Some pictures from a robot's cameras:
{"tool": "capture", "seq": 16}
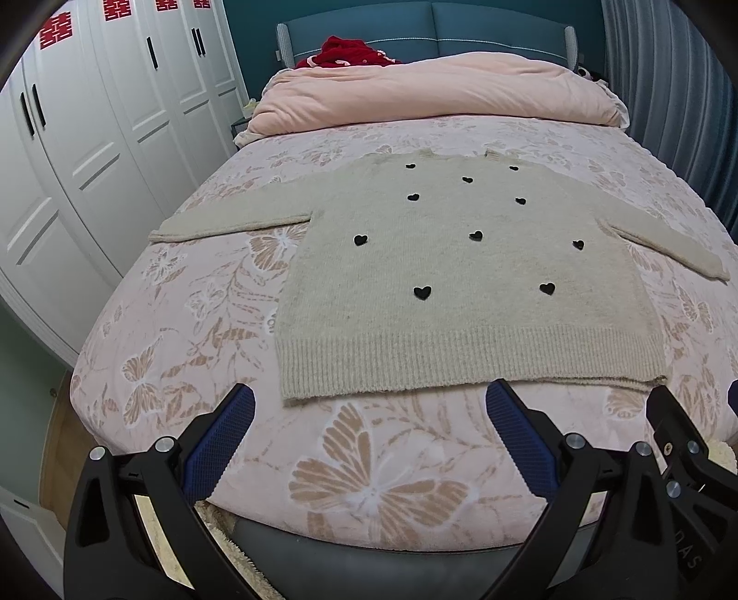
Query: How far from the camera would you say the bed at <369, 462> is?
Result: Approx. 21.1 centimetres
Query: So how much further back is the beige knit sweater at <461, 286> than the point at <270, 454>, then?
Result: Approx. 8.7 centimetres
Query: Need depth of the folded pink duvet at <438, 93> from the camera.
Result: Approx. 76.9 centimetres
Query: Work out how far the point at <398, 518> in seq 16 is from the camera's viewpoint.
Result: Approx. 18.1 centimetres
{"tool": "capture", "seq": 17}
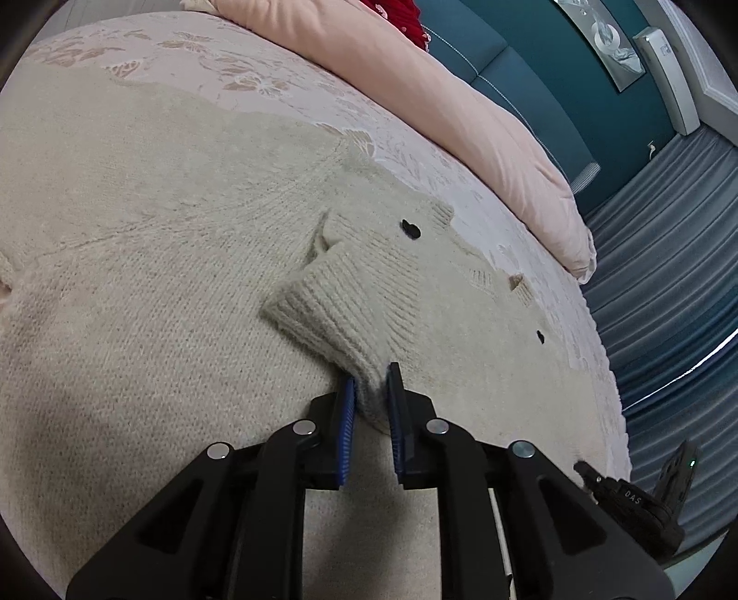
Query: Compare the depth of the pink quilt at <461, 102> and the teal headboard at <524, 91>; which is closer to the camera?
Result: The pink quilt
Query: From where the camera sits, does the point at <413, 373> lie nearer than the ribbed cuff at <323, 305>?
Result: Nope
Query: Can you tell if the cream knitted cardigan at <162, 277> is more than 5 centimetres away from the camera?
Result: Yep
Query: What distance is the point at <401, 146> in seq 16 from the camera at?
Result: Approx. 64.5 centimetres
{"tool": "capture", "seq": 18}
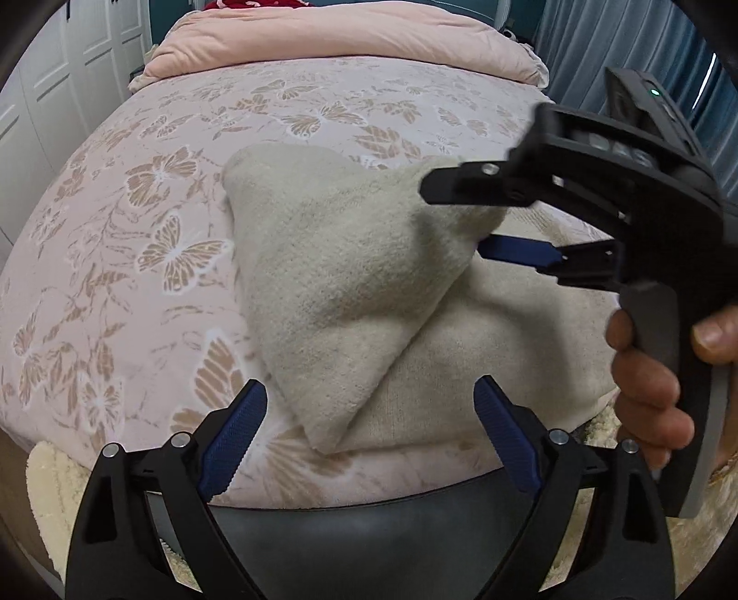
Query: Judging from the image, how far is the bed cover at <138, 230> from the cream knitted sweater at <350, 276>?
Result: Approx. 28.1 centimetres
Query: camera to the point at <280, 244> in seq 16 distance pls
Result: Approx. 42.8 centimetres
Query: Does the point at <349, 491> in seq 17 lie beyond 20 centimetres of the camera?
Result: Nope
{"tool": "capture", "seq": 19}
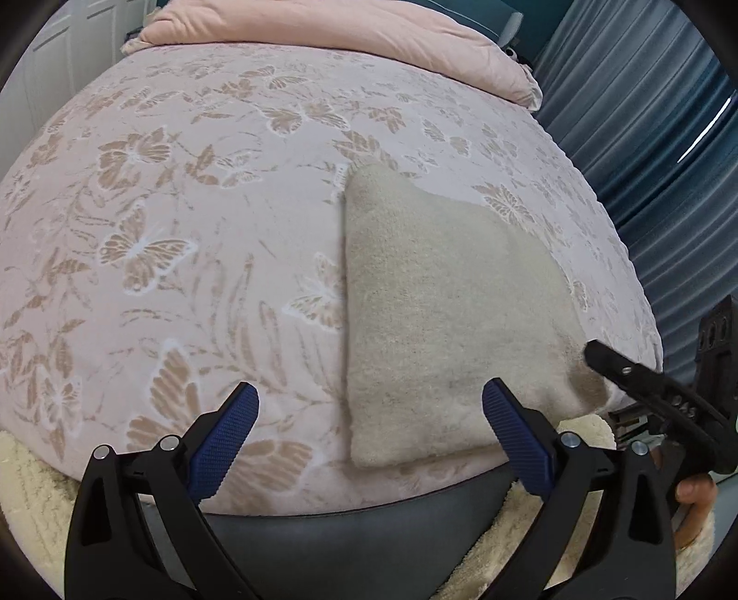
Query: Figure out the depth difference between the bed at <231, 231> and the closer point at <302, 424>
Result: Approx. 5.3 centimetres
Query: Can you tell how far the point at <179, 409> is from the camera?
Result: Approx. 16.3 centimetres
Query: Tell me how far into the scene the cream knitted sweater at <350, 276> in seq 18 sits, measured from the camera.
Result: Approx. 15.1 centimetres
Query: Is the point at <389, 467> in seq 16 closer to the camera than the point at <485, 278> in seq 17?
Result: Yep
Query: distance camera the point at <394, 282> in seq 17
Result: Approx. 16.7 centimetres
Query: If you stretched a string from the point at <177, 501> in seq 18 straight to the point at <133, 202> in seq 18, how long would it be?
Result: Approx. 38.8 centimetres
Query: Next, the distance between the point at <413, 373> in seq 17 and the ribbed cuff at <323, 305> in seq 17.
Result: Approx. 6.2 centimetres
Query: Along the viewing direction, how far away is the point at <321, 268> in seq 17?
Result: Approx. 11.5 centimetres
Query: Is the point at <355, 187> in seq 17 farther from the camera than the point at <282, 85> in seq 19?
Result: Nope
